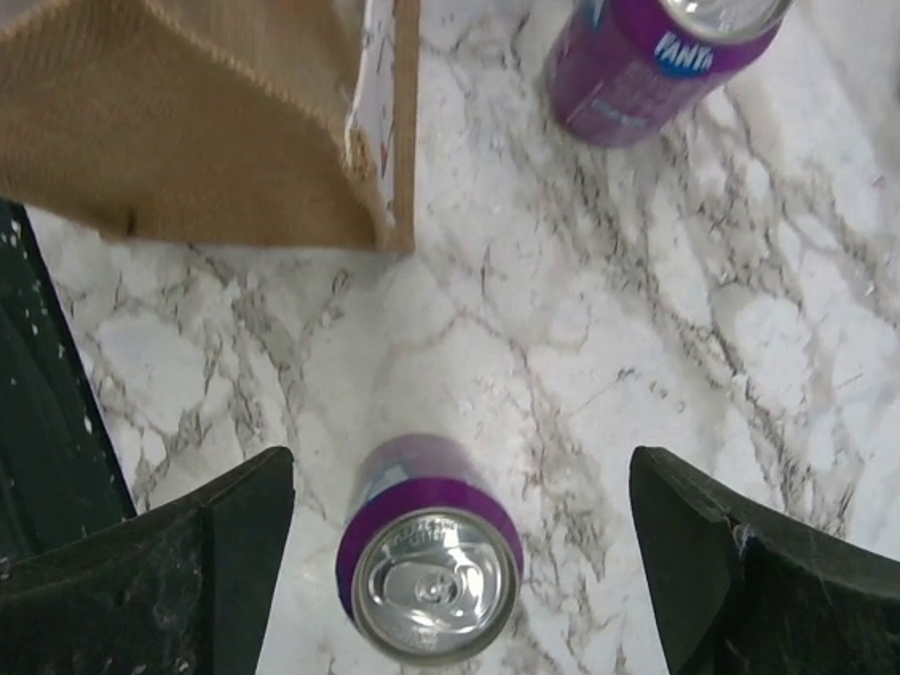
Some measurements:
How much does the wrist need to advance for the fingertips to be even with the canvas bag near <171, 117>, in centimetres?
8.5 centimetres
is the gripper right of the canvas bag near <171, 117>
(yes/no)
Yes
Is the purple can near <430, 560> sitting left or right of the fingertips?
Left
